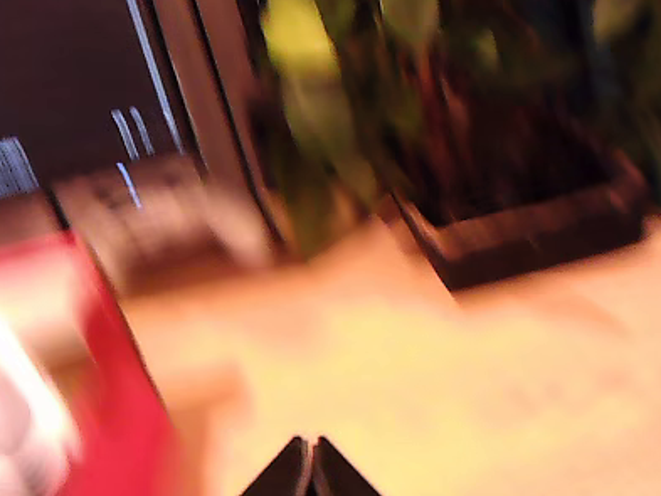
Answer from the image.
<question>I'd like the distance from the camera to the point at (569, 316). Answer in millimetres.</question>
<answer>The distance from the camera to the point at (569, 316) is 410 mm.</answer>
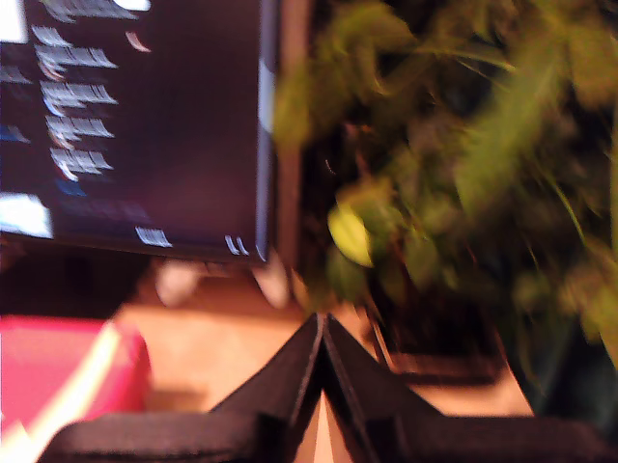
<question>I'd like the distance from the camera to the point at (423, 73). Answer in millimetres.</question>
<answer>The distance from the camera to the point at (423, 73) is 374 mm.</answer>
